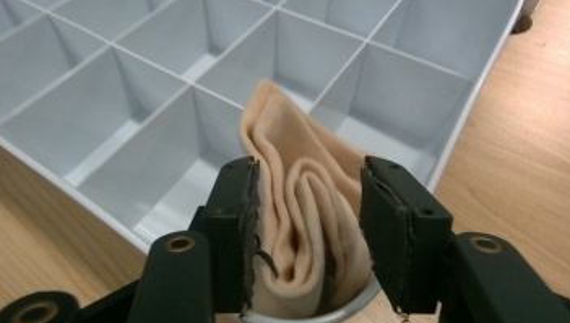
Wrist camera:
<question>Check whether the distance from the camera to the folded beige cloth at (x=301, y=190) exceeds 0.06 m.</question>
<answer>yep</answer>
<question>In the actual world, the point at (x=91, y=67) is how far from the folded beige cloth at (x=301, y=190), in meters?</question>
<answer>about 0.159 m</answer>
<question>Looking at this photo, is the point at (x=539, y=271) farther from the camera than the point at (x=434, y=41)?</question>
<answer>nope</answer>
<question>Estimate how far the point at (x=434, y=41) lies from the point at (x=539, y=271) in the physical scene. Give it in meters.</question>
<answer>about 0.162 m</answer>
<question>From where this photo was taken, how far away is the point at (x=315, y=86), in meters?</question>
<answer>about 0.244 m</answer>
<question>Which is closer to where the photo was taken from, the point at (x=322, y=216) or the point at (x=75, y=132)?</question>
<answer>the point at (x=322, y=216)</answer>
